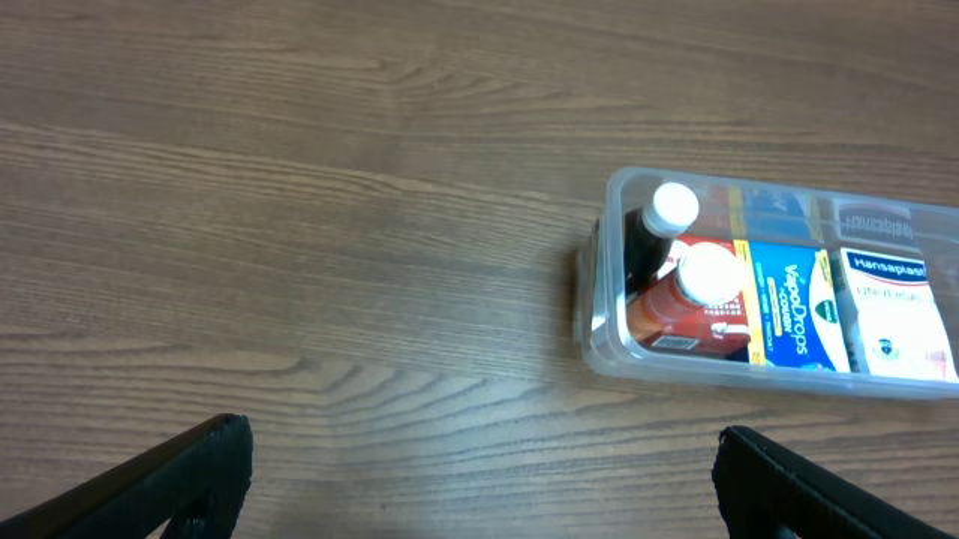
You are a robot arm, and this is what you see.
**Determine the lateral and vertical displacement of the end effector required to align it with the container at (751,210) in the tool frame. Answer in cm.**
right: 19.6; down: 4.3

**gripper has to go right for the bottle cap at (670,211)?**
yes

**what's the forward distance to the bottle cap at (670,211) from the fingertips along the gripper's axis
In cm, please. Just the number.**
21.3

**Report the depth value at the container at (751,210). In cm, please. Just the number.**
35.3

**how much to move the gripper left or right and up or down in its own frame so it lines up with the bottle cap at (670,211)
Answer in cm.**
right: 11.5; down: 2.6

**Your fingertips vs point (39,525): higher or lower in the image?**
higher

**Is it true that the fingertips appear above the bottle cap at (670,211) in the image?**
no

